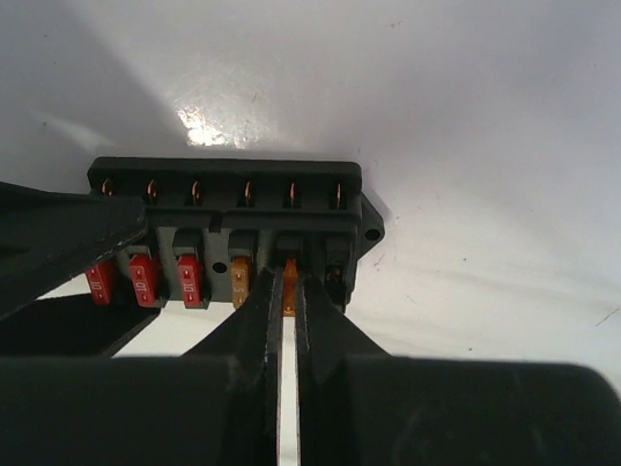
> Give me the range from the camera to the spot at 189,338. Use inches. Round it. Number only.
9
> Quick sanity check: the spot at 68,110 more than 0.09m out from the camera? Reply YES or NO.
YES
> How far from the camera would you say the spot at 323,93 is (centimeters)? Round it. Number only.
13
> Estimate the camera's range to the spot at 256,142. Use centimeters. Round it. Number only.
15
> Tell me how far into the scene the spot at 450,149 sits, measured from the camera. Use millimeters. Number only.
144
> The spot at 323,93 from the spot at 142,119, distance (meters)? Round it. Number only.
0.06
